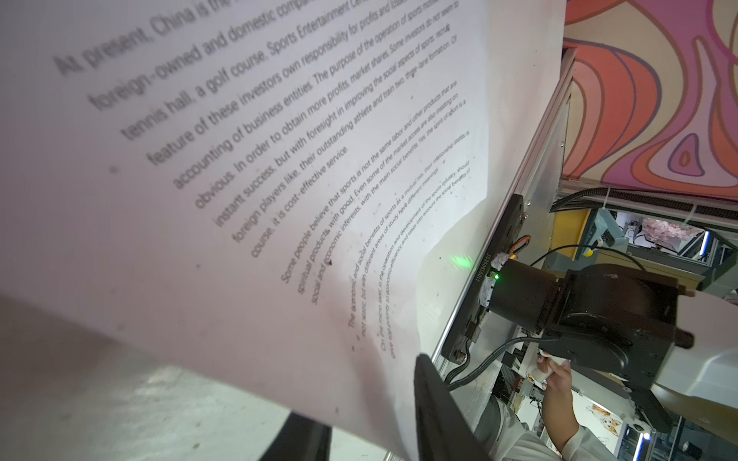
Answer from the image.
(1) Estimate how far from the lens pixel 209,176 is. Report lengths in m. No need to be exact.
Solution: Around 0.07m
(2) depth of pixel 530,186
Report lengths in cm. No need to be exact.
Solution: Around 35cm
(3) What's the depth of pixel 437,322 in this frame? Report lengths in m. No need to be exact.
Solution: Around 0.24m
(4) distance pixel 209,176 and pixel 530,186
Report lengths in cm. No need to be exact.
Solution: Around 38cm
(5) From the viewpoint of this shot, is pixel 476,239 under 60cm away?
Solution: Yes
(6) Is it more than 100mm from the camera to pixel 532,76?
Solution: Yes
